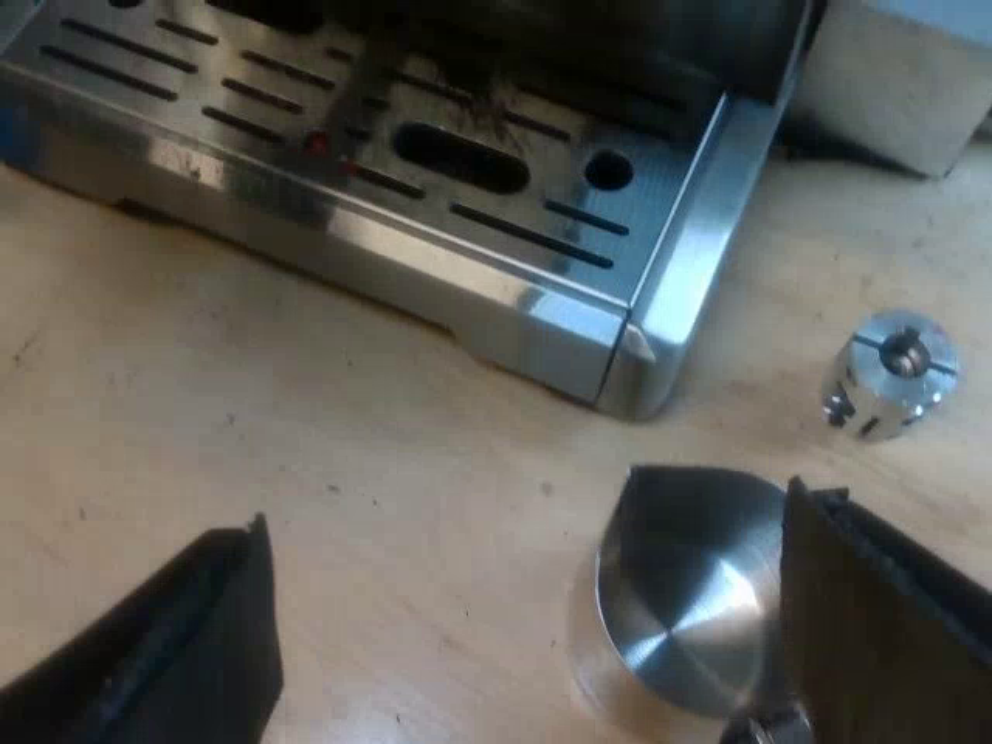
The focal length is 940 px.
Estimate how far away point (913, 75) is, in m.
0.40
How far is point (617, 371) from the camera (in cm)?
35.6
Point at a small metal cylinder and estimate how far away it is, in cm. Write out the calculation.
Location: (892, 374)
Edge pixels: (844, 426), (937, 324)
Size in pixels = √((937 - 844)² + (426 - 324)²) = 138 px
Real size ≈ 5.3 cm
Distance from the camera = focal length × real size / size in pixels = 940 × 5.3 / 138 = 36.1 cm
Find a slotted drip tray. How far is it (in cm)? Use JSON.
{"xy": [512, 303], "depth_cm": 35.6}
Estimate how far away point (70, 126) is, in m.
0.39
